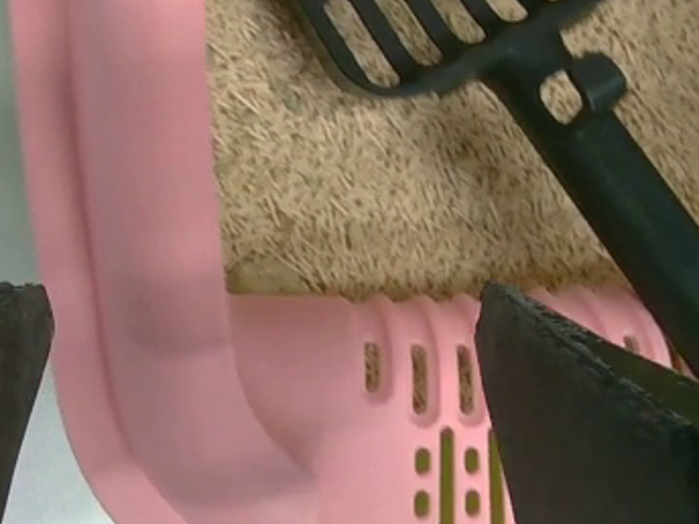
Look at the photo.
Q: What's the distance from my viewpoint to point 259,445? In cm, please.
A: 16.7 cm
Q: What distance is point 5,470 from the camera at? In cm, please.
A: 12.9 cm
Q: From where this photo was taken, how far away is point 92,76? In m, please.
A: 0.151 m
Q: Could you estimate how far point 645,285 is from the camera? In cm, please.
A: 21.7 cm
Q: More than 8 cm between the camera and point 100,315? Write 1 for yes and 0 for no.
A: 1
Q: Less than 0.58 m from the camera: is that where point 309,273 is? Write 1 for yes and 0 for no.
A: 1
